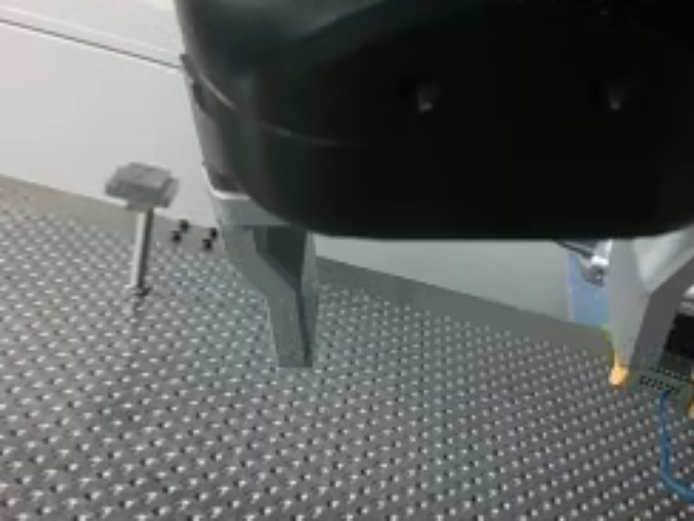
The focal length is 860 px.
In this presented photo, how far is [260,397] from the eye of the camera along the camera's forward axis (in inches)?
25.19

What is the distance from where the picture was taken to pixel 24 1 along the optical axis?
1.320m

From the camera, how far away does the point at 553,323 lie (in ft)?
2.857

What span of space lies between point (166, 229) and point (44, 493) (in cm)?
38.3

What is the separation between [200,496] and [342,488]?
0.094 metres

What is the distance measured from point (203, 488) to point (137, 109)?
874mm

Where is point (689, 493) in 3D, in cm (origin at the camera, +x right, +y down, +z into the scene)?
(26.2, 17.9, 64.2)

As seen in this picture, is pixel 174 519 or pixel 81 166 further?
pixel 81 166

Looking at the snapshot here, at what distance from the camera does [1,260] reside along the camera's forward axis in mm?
731

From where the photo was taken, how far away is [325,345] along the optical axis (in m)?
0.728

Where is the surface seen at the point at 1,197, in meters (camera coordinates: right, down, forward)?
(-0.320, -0.057, 0.833)

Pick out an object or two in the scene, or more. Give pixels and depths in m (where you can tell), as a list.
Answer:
- clip-topped post (140, 220): 0.708 m
- cable (672, 479)
- table (75, 476): 0.525 m

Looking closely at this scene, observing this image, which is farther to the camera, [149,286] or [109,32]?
[109,32]

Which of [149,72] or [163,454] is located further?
[149,72]

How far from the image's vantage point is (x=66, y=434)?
559mm

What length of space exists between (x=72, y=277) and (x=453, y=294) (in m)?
0.365

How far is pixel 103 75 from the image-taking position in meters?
1.288

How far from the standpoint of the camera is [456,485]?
1.963ft
